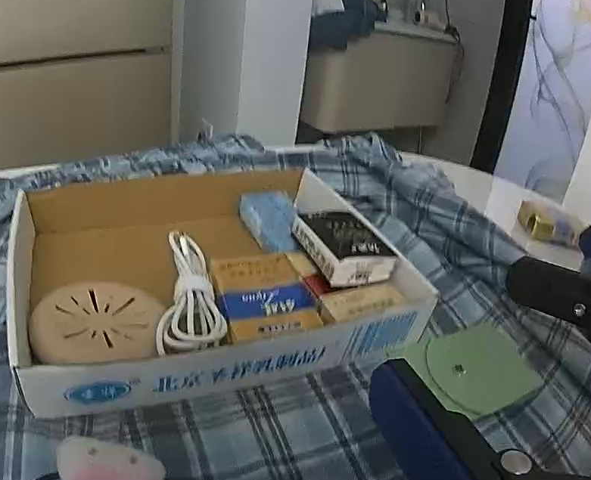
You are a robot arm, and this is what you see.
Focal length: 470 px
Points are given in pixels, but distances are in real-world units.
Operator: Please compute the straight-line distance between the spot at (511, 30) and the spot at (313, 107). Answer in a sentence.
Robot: The 3D distance between the spot at (511, 30) and the spot at (313, 107) comes to 102.2 cm.
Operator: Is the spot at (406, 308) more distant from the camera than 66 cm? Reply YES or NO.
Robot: NO.
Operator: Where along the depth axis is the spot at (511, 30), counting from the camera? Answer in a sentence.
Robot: In this image, the depth of the spot at (511, 30) is roughly 174.3 cm.
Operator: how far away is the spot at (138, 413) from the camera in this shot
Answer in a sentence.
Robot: The depth of the spot at (138, 413) is 21.2 cm.
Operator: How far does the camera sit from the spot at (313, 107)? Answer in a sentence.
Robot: The z-distance from the camera to the spot at (313, 107) is 160.8 cm.
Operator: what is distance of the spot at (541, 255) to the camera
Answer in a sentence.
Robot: The range from the camera to the spot at (541, 255) is 44.0 cm.
